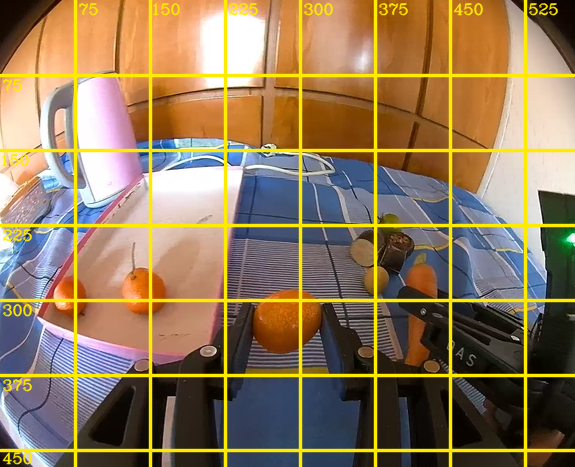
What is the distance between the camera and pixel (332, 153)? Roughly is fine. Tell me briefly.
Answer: 518 mm, roughly.
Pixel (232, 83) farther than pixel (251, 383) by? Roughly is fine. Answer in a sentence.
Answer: My estimate is 275 mm.
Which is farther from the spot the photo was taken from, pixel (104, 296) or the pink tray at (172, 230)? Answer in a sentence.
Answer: It would be the pink tray at (172, 230).
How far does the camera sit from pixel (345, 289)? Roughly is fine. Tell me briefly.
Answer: Estimated at 201 mm.
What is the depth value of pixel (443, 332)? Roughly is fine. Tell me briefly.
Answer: Close to 83 mm.
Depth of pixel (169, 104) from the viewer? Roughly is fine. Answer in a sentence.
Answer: The camera is 403 mm from pixel (169, 104).
